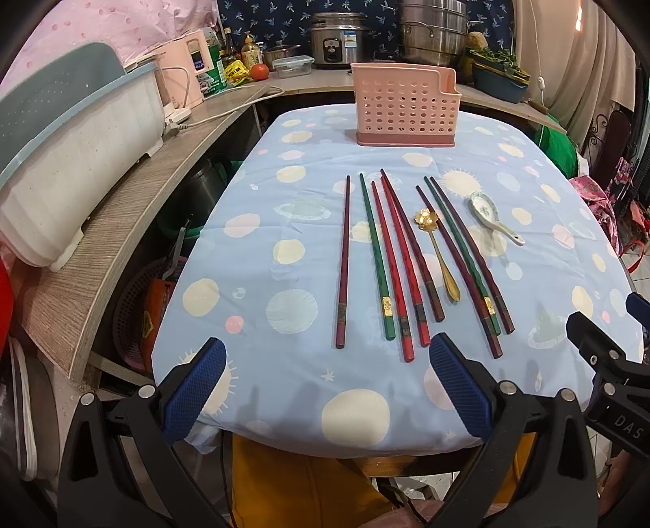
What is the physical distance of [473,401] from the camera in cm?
6.5

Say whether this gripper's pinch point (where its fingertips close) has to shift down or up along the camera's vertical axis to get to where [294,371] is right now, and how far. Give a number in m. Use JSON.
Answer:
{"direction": "down", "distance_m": 0.055}

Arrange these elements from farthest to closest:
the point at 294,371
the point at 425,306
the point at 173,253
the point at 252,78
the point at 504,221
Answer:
the point at 252,78, the point at 173,253, the point at 504,221, the point at 425,306, the point at 294,371

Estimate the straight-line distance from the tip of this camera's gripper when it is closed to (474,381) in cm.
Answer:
8.1

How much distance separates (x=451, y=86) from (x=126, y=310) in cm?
85.6

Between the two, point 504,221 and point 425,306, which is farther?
point 504,221

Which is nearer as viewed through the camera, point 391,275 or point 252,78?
point 391,275

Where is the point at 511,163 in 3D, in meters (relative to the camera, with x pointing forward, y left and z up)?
(0.348, -0.351, 0.190)

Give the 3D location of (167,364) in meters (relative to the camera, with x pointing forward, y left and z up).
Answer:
(0.201, 0.160, -0.102)

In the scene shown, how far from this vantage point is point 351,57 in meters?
0.712

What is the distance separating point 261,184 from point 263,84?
0.483 meters

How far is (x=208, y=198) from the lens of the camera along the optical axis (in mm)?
578

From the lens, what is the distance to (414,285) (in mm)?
225

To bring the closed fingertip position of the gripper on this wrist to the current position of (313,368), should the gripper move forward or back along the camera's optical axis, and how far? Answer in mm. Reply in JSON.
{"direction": "forward", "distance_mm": 62}

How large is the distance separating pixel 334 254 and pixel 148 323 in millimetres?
373

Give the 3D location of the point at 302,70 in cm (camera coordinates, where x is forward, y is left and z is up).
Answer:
(70.4, 8.3, 69.9)

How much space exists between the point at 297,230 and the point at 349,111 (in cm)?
41.2

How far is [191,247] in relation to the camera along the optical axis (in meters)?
0.555

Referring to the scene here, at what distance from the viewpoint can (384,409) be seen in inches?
6.56

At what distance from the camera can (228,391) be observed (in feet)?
0.605

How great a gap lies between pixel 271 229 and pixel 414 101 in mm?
306

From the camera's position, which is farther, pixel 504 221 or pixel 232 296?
pixel 504 221

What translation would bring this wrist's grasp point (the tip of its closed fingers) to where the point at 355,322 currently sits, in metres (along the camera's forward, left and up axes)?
(0.084, -0.026, -0.017)

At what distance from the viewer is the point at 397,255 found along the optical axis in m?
0.254

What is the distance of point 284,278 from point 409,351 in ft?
0.457

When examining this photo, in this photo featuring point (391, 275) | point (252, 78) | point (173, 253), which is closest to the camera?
point (391, 275)

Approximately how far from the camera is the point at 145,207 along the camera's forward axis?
25.2 cm
